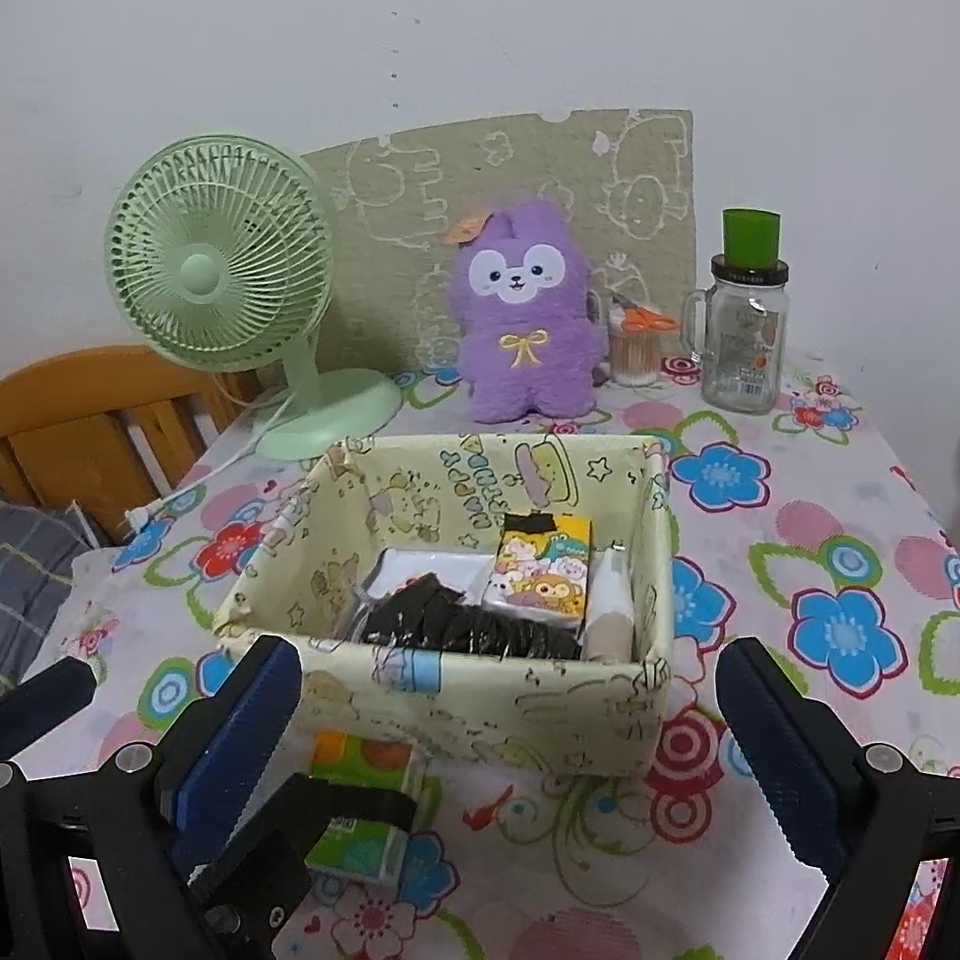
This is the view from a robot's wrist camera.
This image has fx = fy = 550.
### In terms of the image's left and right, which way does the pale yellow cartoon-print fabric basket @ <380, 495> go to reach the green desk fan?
Left.

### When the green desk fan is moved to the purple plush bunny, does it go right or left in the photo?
Right.

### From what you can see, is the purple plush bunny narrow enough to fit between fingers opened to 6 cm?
No.

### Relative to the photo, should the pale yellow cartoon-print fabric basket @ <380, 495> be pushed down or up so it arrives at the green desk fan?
Up.

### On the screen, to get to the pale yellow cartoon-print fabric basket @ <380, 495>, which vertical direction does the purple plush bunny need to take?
Down.

